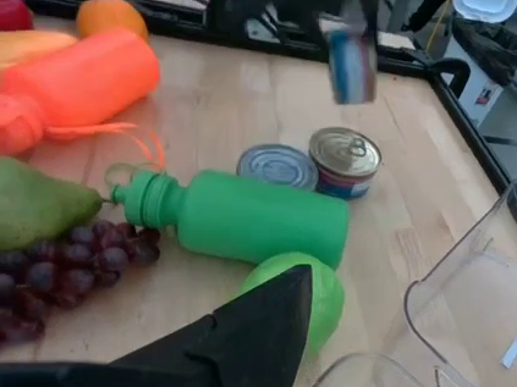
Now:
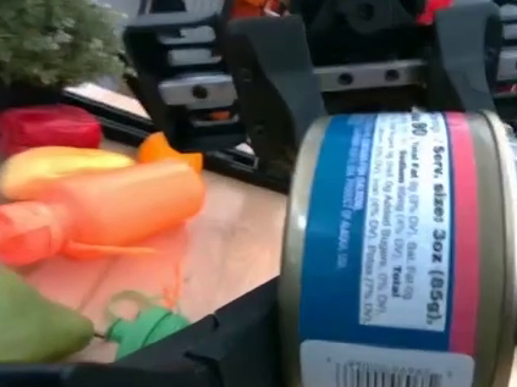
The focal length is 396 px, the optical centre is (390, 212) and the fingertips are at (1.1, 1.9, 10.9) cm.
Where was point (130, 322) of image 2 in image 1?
[126, 186]
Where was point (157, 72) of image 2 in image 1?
out of view
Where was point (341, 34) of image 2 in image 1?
out of view
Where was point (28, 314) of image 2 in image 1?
[41, 191]
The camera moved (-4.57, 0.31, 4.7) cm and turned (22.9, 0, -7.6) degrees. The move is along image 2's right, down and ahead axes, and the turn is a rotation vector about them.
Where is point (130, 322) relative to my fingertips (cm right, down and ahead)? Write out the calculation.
Same point in image 1: (126, 186)
Lens distortion: small
With the camera's turn undone = (126, 186) rotated by (-22.9, 0, 7.6) degrees = (111, 311)
Disparity in x = 111 - 130 = -19 px
Pixels from centre = 111 - 390 = -279 px
Depth = (focal length * move right - pixels from centre * move ahead) / disparity = (396 * (-4.57) - (-279) * 4.7) / (-19) = (-1809.72 - (-1311.3)) / (-19) = -498.42 / (-19) = 26.2 cm
Right of the camera ≈ -17.5 cm
Down from the camera ≈ 7.4 cm
Offset = (right, down, depth) - fingertips = (-17.5, 7.4, 26.2) - (1.1, 1.9, 10.9) = (-18.6, 5.5, 15.3) cm
Would closing now pinch that exact spot? no
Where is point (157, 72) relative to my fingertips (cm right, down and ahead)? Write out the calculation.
Same point in image 1: out of view, so can't triangulate
Depth ≈ 15.8 cm
Right of the camera ≈ -9.4 cm
Down from the camera ≈ -5.7 cm
Offset = (right, down, depth) - fingertips = (-9.4, -5.7, 15.8) - (1.1, 1.9, 10.9) = (-10.5, -7.6, 4.9) cm
Would closing now pinch that exact spot? no
